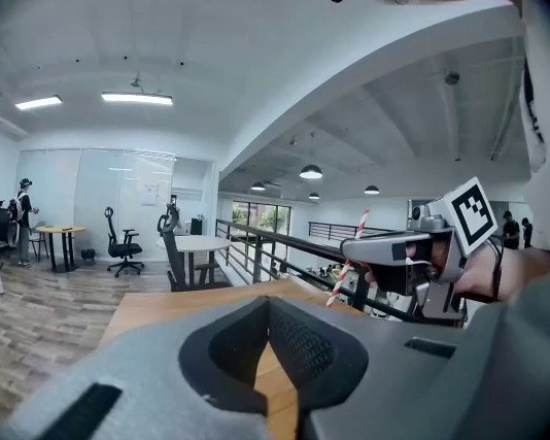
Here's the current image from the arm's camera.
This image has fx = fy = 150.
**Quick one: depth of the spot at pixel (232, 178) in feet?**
~21.3 feet

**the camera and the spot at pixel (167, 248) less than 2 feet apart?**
no

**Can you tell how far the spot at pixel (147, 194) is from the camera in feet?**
~8.9 feet

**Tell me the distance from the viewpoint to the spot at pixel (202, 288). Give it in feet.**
~4.3 feet

